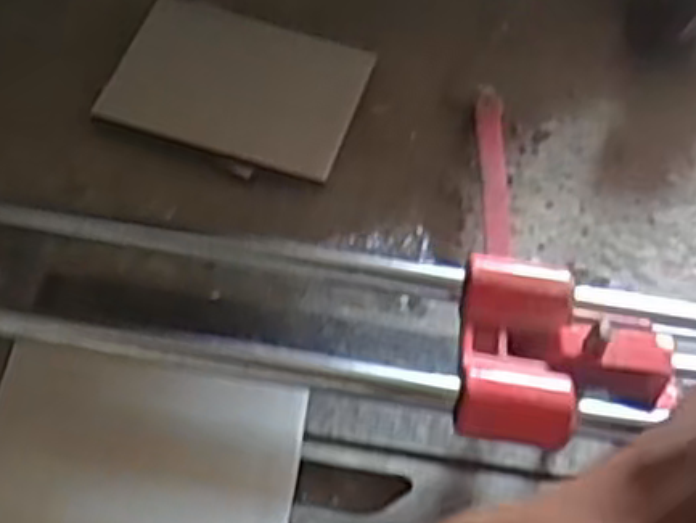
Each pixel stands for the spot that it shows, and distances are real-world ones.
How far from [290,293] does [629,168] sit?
24.2 cm

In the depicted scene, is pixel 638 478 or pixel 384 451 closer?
pixel 638 478

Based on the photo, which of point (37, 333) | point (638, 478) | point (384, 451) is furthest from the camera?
point (384, 451)

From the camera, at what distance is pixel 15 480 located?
44.0 cm

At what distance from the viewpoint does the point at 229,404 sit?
0.482 meters

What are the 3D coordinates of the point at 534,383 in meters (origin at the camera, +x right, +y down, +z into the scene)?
(0.077, 0.051, 0.443)

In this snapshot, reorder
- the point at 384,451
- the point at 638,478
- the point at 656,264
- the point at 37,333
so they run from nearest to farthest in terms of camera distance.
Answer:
the point at 638,478, the point at 37,333, the point at 384,451, the point at 656,264

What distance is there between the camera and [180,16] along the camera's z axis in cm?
62.6

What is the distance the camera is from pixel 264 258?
0.471 metres

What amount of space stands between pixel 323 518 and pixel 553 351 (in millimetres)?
127

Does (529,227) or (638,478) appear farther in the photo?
(529,227)

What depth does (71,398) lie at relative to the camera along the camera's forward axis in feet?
1.522

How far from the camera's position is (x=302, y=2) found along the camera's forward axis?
789 mm

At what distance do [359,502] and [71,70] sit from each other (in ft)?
1.035

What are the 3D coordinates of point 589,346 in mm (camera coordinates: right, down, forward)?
(102, 36, 453)

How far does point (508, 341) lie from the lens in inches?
18.09

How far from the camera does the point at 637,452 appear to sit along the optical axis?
0.323m

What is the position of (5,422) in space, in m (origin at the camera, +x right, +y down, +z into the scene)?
(-0.151, 0.071, 0.449)

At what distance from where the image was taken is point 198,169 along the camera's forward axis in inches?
22.93

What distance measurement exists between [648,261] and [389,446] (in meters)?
0.203

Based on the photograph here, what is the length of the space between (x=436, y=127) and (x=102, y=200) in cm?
21.3

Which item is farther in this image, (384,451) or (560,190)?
(560,190)

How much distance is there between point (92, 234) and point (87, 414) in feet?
0.268
